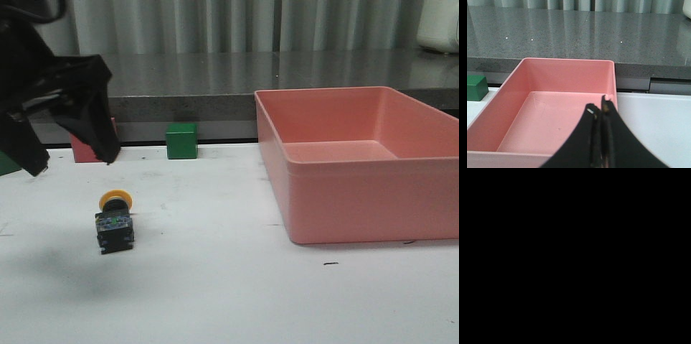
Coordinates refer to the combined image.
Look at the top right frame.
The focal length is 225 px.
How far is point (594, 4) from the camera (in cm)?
121.2
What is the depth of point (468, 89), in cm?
57.3
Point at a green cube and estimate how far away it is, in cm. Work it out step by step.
Location: (473, 87)
Opposite edges: (473, 75), (473, 101)
Size in pixels = 101 − 75 = 26 px
Actual size ≈ 6.9 cm
Depth = focal length × actual size / size in pixels = 225 × 6.9 / 26 = 59.7 cm
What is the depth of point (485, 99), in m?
0.595
